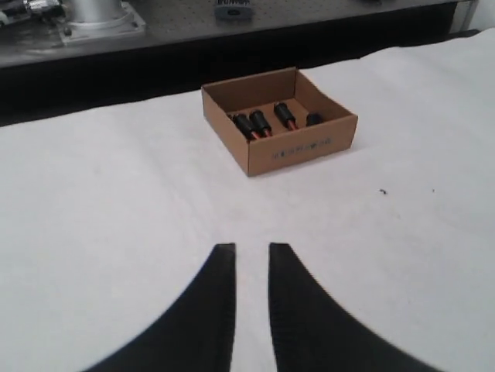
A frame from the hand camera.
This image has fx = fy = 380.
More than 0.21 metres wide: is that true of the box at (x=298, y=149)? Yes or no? no
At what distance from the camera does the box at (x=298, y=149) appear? about 17.6 inches
